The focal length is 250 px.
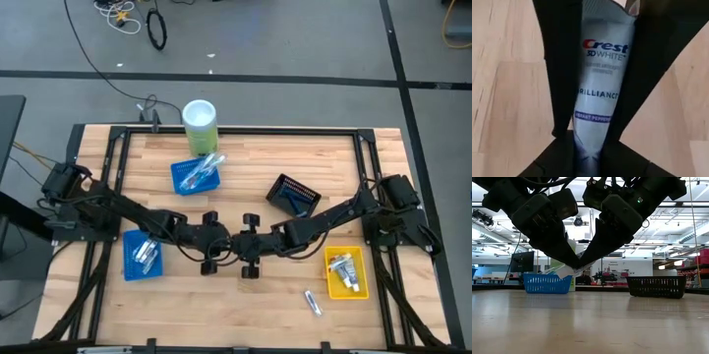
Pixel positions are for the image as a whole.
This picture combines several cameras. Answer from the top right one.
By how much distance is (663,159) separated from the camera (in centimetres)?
17.2

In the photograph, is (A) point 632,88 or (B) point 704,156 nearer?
(A) point 632,88

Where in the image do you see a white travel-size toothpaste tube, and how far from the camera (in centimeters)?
(603, 59), 8.7 centimeters

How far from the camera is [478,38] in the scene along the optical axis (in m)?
0.199

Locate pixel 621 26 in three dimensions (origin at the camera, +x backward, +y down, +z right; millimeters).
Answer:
(-87, -21, 10)

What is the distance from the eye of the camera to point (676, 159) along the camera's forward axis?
174mm

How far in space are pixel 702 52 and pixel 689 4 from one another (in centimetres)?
15.6

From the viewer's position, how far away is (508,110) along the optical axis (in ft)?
0.569

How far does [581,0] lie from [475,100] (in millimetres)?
132

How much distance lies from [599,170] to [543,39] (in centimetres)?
5.0

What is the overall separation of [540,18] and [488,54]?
136 millimetres

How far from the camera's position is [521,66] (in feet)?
0.630

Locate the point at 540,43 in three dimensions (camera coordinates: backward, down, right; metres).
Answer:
(-0.205, -0.037, -0.041)

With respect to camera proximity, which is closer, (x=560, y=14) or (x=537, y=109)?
(x=560, y=14)

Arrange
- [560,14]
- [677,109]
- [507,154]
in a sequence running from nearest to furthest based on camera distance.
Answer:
1. [560,14]
2. [507,154]
3. [677,109]

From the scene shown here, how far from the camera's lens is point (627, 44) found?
3.49 inches

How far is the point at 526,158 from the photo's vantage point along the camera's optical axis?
0.523ft

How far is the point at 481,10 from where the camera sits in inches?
8.43
